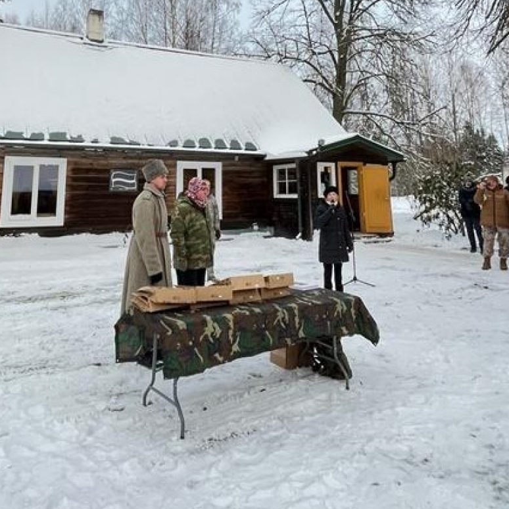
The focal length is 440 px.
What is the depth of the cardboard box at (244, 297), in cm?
359.8
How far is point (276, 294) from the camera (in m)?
3.721
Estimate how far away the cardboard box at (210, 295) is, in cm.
342.4
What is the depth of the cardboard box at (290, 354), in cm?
414.1
